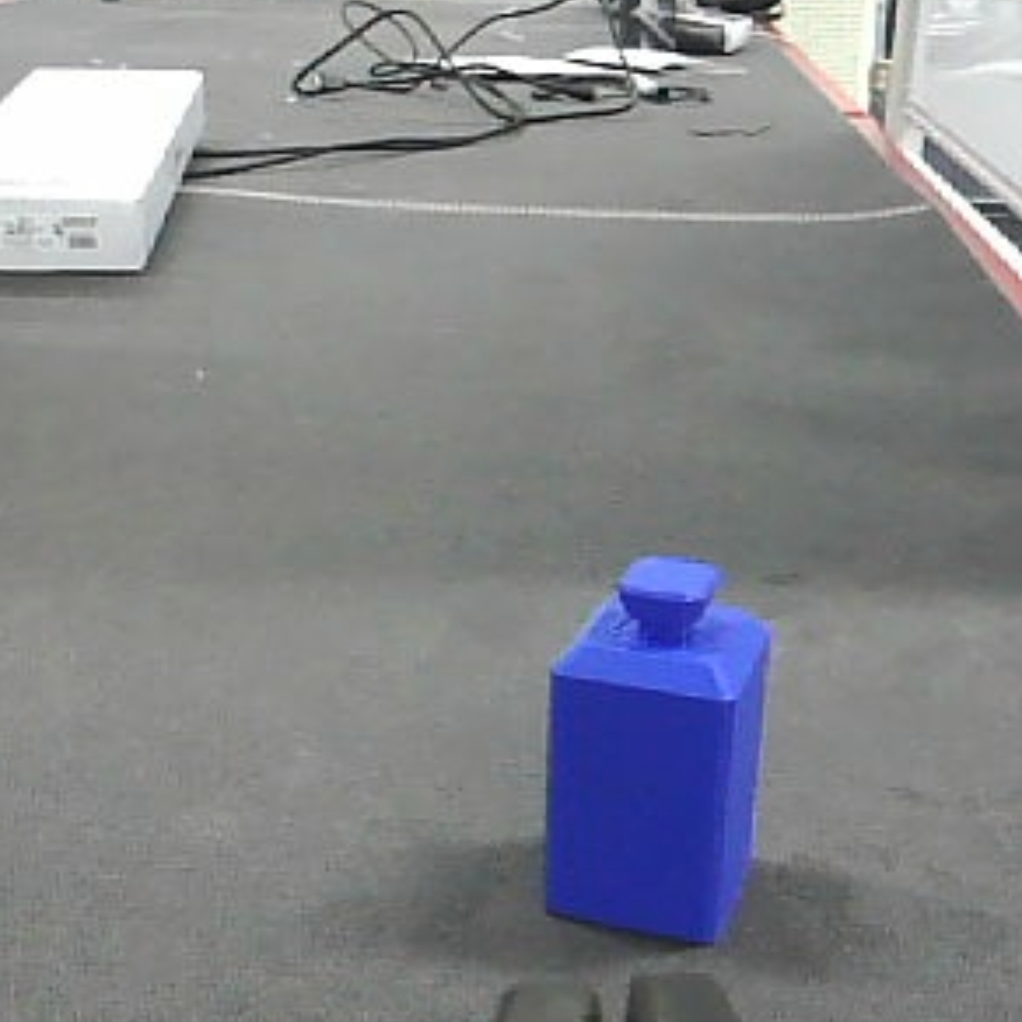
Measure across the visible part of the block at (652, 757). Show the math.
True size ≈ 9.3 cm
Edges: (637, 932), (670, 559)
Size in the image = √((670 − 637)² + (932 − 559)²) = 374 px
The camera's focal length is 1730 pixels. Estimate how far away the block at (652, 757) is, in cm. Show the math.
Distance from the camera = focal length × true size ÷ size in the image = 1730 × 9.3 ÷ 374 = 43.0 cm
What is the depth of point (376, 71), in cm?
196.0
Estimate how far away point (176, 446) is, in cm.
77.8
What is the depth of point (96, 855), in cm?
46.1
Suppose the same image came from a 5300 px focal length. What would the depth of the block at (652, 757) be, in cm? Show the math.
Distance from the camera = focal length × true size ÷ size in the image = 5300 × 9.3 ÷ 374 = 131.8 cm
